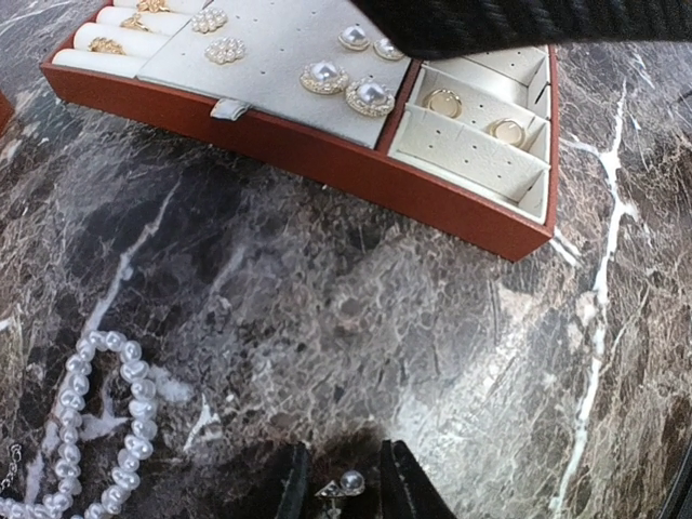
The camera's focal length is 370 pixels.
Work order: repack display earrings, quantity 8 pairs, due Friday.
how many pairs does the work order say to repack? The work order says 8 pairs.
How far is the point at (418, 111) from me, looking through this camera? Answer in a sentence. The depth of the point at (418, 111) is 0.114 m.
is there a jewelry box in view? Yes, there is.
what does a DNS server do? It translates domain names into IP addresses.
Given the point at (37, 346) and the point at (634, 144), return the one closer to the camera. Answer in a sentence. From the camera's viewpoint, the closer of the point at (37, 346) and the point at (634, 144) is the point at (37, 346).
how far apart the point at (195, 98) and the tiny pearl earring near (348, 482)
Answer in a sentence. Measured point to point, the point at (195, 98) and the tiny pearl earring near (348, 482) are 0.126 m apart.
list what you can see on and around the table Jewelry box, earrings, gold rings, white beaded strand, dark gripper parts, marbled surface.
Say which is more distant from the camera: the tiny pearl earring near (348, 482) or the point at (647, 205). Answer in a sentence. Of the tiny pearl earring near (348, 482) and the point at (647, 205), the more distant from the viewpoint is the point at (647, 205).
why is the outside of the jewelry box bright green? It isn't green, the outside is reddish-brown.
